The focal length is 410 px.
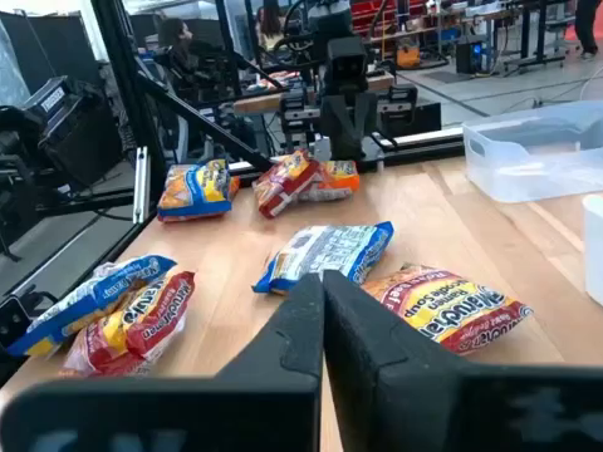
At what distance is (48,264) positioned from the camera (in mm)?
590

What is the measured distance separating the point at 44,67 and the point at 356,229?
4.365 meters

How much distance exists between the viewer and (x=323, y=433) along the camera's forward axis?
264 mm

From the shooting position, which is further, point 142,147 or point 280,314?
point 142,147

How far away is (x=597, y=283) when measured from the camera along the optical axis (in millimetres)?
333

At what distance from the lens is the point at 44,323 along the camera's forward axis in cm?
36.2

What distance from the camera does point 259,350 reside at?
0.213ft

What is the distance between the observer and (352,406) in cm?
7.7

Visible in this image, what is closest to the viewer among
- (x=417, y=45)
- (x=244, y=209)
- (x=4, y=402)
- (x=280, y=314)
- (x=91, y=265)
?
(x=280, y=314)

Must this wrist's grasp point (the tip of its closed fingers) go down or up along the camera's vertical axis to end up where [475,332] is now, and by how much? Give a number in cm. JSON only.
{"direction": "down", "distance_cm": 5.3}

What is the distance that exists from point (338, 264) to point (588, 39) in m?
5.170

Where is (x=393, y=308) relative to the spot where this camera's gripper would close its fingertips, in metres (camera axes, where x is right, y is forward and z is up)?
(0.064, 0.200, -0.043)

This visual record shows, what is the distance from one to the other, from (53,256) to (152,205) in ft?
0.601

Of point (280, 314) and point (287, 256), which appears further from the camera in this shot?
point (287, 256)

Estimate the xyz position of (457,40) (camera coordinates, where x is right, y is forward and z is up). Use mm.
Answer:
(1687, 4498, 2007)

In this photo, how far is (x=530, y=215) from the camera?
1.594ft

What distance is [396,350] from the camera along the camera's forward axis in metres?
0.066

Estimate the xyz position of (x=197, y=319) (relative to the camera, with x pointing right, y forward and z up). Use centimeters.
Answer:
(-10.3, 40.0, -9.3)

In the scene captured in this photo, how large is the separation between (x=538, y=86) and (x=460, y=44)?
1113mm

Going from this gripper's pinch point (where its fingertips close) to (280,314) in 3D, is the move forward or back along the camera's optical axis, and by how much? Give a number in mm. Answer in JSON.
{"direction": "back", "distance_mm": 30}

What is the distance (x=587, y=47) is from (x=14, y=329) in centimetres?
539.6

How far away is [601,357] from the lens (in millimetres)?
289

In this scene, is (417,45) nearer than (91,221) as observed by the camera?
No

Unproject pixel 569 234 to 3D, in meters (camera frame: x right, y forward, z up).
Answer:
(0.278, 0.437, -0.008)

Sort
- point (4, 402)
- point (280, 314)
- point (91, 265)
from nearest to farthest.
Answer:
point (280, 314)
point (4, 402)
point (91, 265)

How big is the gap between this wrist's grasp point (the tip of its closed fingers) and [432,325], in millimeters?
199

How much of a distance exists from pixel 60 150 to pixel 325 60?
55.2cm
